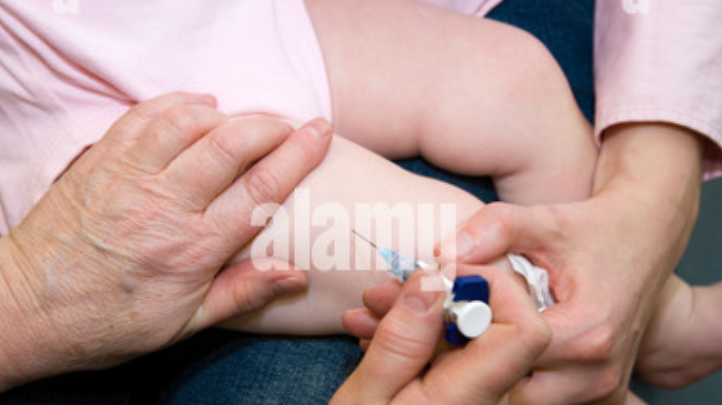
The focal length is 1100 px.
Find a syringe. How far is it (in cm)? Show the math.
Location: (456, 299)
Opposite edges: (354, 231), (489, 326)
Apparent size = sqrt((489 - 354)^2 + (326 - 231)^2) = 165 px
True size ≈ 7.0 cm
Depth = focal length * true size / apparent size = 1100 * 7.0 / 165 = 46.7 cm
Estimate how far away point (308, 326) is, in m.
0.577
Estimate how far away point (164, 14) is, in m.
0.545
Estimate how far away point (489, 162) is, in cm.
60.8
